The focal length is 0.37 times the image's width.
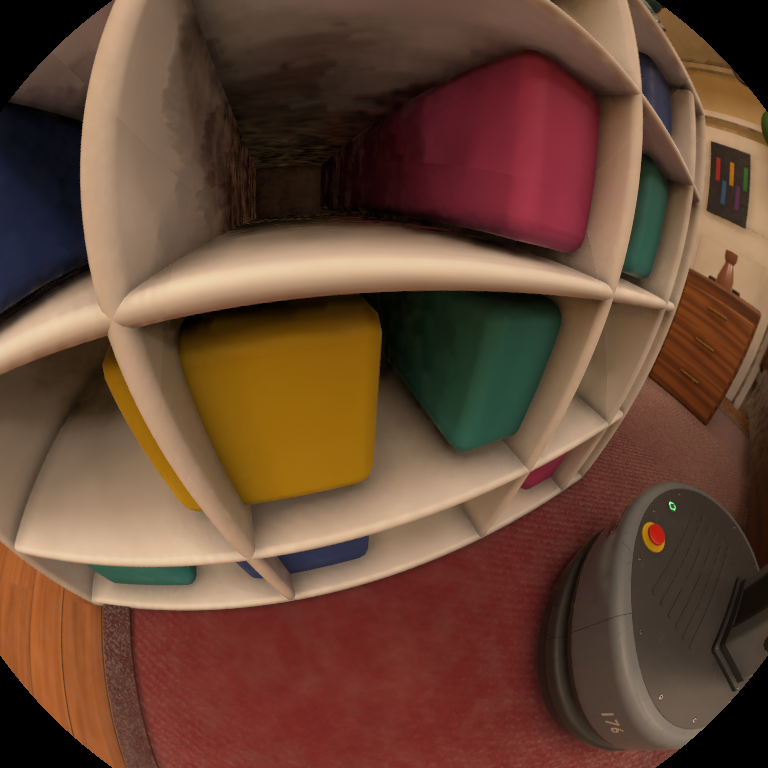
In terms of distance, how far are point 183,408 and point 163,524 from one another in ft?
0.62

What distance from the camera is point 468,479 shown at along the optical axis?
0.969 feet

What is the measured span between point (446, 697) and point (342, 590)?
9.14 inches

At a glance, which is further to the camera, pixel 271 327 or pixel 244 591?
pixel 244 591

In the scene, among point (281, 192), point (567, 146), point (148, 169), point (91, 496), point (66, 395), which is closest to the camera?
point (148, 169)

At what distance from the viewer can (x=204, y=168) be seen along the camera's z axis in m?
0.16

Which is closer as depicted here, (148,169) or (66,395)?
(148,169)

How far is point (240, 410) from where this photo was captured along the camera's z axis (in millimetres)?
166

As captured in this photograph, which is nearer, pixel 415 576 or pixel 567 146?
pixel 567 146

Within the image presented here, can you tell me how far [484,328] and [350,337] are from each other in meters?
0.12

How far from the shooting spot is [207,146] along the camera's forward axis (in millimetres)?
154

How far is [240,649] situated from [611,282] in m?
0.61

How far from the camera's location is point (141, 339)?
8.9cm

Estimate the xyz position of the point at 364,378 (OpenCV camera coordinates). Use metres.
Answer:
(-0.013, -0.004, 0.190)

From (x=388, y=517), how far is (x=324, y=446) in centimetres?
10.4

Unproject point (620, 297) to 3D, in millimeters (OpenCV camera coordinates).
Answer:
(217, -79, 187)

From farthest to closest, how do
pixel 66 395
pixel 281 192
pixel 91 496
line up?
pixel 281 192
pixel 66 395
pixel 91 496

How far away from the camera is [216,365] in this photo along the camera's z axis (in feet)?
0.47

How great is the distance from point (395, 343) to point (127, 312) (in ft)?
1.15

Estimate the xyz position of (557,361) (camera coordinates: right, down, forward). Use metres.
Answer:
(0.175, -0.023, 0.249)

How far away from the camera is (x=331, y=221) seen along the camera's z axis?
0.36 meters

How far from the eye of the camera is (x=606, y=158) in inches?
5.14

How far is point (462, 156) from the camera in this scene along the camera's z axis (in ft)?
0.61
